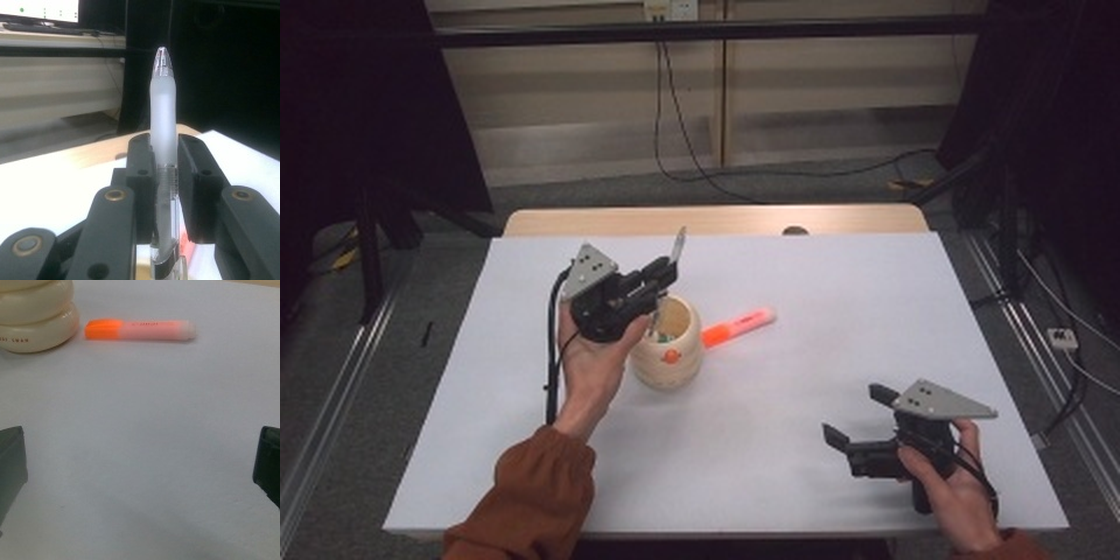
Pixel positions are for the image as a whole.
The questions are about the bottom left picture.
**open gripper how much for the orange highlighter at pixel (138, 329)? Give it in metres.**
Roughly 0.020 m

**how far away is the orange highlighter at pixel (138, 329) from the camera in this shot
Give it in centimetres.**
Roughly 26.8 cm

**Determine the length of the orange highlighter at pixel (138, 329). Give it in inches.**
Roughly 4.6 in

